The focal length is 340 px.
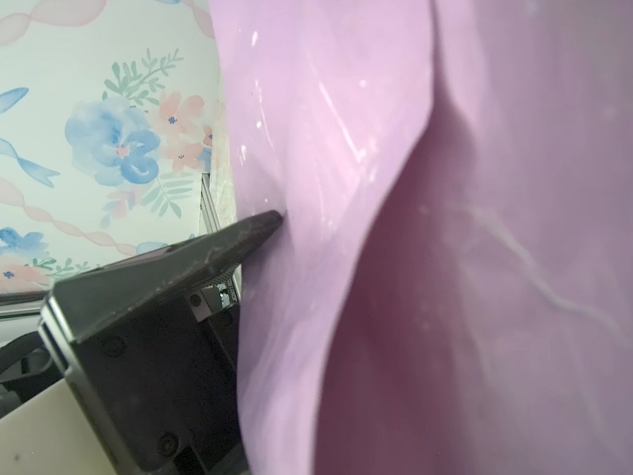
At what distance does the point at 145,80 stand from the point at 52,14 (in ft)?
0.404

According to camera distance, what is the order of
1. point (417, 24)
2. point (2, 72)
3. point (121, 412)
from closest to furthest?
point (417, 24)
point (121, 412)
point (2, 72)

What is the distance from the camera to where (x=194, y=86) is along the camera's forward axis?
0.641 meters

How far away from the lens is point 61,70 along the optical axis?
56.8 cm

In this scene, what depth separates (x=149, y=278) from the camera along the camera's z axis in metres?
0.118

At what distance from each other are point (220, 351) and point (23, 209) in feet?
2.220

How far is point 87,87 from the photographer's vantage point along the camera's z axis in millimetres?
591

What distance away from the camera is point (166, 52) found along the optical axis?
0.600 meters

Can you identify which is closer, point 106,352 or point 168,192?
point 106,352

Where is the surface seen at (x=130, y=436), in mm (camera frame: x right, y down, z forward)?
(-63, 65, 126)

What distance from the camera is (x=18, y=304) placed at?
72.3cm

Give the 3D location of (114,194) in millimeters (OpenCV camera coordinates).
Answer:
(-370, -73, 699)

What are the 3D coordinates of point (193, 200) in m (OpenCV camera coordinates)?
(-0.252, -0.070, 0.765)

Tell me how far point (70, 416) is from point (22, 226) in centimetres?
68.6

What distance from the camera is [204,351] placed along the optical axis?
6.27 inches

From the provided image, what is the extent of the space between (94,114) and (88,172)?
0.330 feet

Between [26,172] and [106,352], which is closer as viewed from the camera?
[106,352]

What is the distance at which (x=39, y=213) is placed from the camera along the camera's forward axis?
2.200ft

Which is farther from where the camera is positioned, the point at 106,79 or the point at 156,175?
the point at 156,175

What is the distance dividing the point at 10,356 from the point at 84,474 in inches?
5.77

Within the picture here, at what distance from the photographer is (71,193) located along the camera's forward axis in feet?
2.199

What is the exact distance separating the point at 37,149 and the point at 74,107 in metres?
0.090

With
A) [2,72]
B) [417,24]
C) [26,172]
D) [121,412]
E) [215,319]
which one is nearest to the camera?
[417,24]
